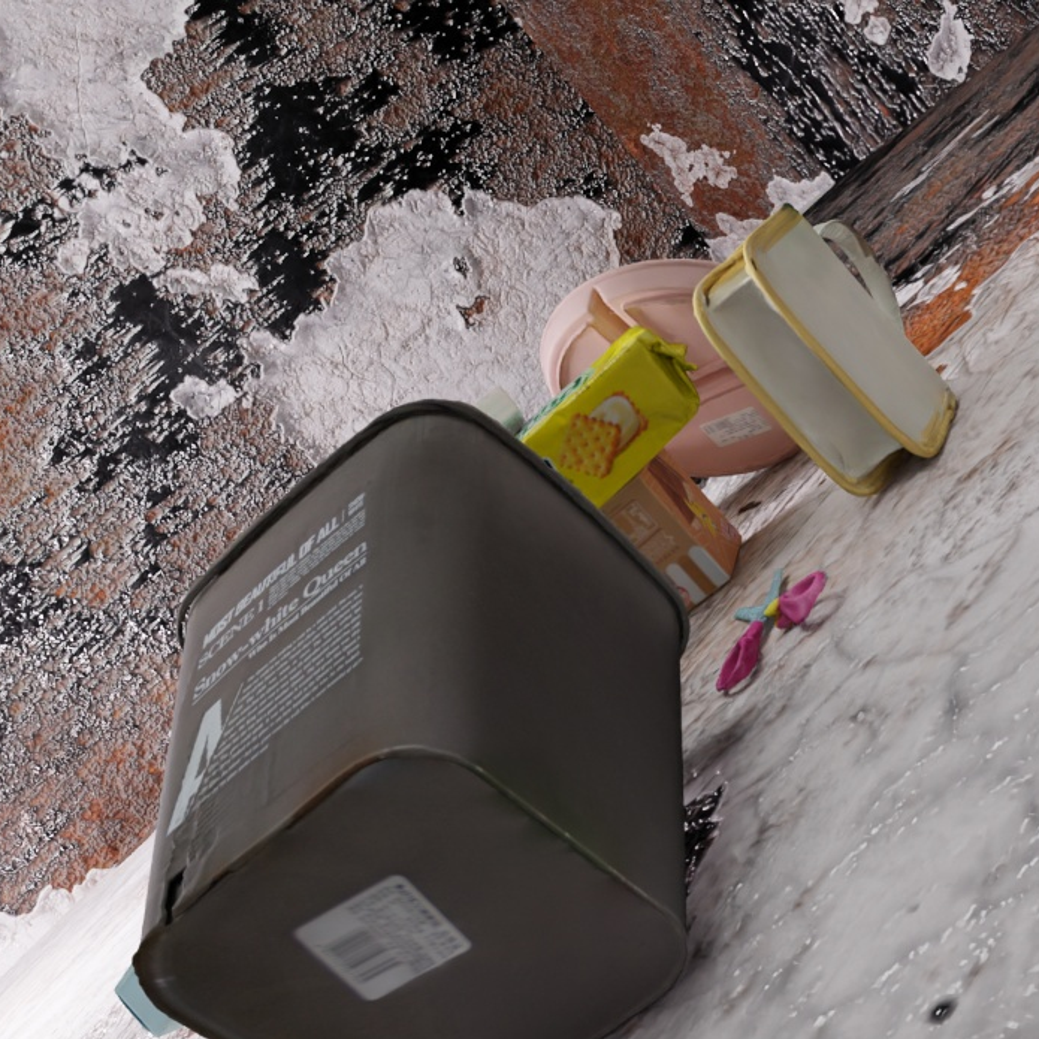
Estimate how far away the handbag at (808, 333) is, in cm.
83.6
